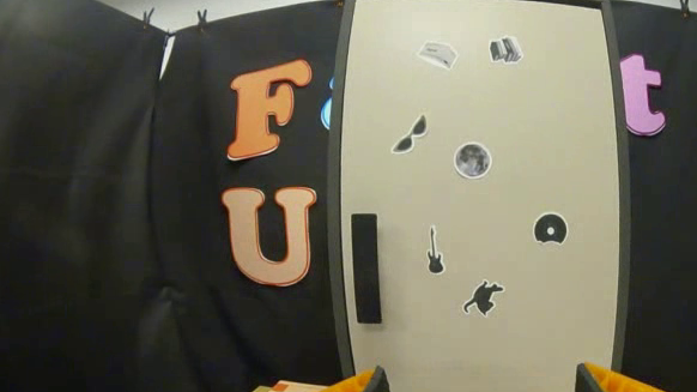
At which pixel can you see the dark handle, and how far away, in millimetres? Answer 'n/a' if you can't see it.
(365, 267), 374 millimeters
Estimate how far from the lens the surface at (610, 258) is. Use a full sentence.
Looking through the camera, the surface at (610, 258) is about 330 millimeters away.
